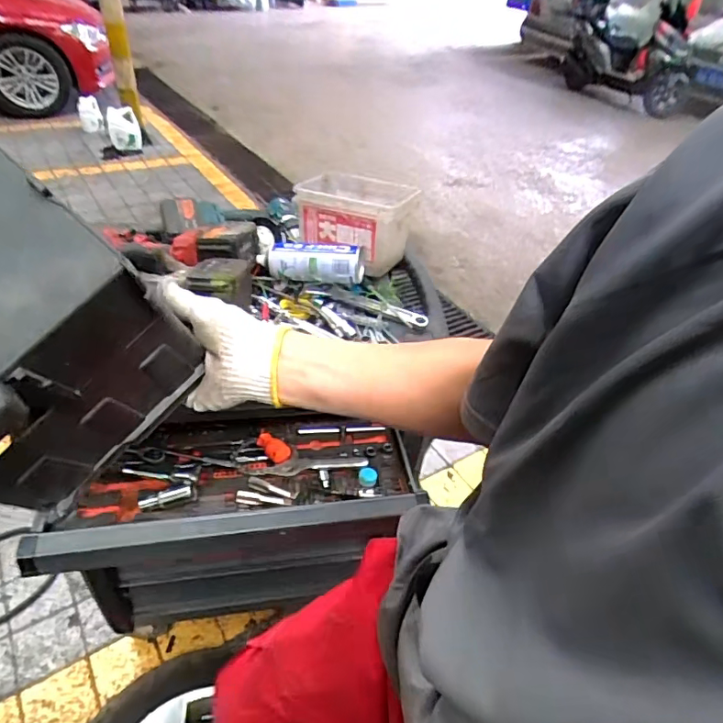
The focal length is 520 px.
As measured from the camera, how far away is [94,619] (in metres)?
1.395

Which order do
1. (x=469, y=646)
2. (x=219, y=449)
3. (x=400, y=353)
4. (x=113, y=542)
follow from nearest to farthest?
(x=469, y=646), (x=400, y=353), (x=113, y=542), (x=219, y=449)

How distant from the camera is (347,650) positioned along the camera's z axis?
610 millimetres

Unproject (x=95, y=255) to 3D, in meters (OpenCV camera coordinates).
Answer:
(-0.169, -0.068, 0.329)

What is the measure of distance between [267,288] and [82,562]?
1.670 ft

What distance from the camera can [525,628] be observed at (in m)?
0.330

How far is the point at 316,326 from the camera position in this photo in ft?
2.816

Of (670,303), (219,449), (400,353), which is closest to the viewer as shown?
(670,303)

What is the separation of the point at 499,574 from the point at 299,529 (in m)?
0.421

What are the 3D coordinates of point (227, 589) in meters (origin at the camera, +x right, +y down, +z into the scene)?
(-0.309, 0.523, 1.183)

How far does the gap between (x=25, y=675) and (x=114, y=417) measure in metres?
1.275

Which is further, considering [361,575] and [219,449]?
[219,449]

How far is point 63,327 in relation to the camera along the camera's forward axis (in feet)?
1.054

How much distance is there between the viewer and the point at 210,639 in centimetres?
136.8

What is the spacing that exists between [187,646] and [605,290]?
1464 millimetres

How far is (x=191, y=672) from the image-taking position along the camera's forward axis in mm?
1109

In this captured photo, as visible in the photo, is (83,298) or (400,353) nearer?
(83,298)

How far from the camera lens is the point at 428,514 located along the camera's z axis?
62.1cm

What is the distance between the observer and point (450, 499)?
1850 millimetres

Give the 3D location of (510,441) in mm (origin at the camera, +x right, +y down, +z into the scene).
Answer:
(98, 53, 338)

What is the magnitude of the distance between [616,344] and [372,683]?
1.698 feet

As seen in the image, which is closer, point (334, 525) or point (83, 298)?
point (83, 298)

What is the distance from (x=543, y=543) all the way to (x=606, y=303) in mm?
153
